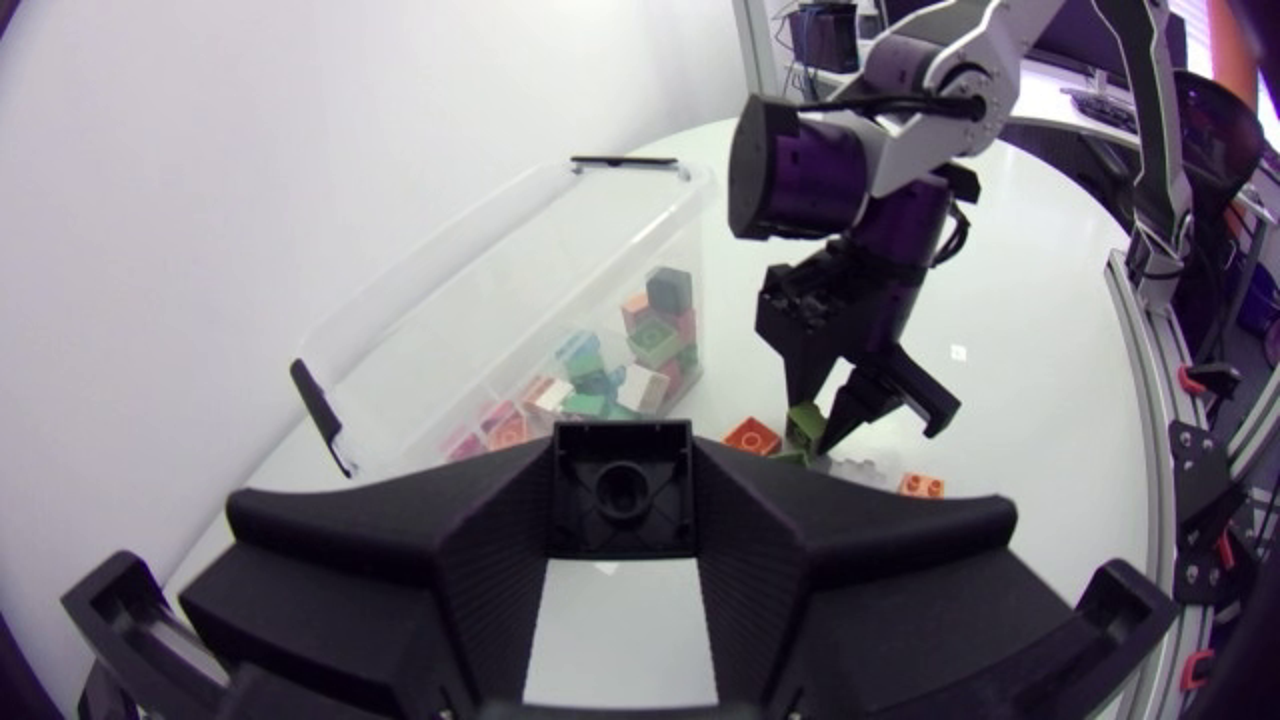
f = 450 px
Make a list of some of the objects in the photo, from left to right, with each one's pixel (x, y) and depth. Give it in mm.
clear plastic bin: [353, 353], 293 mm
red toy block: [515, 431], 223 mm
green toy block: [581, 405], 265 mm
green toy block: [583, 365], 252 mm
red toy block: [635, 311], 277 mm
white toy block: [643, 391], 322 mm
green toy block: [655, 343], 311 mm
teal toy block: [669, 291], 301 mm
red toy block: [753, 437], 309 mm
green toy block: [805, 427], 290 mm
red toy block: [911, 485], 239 mm

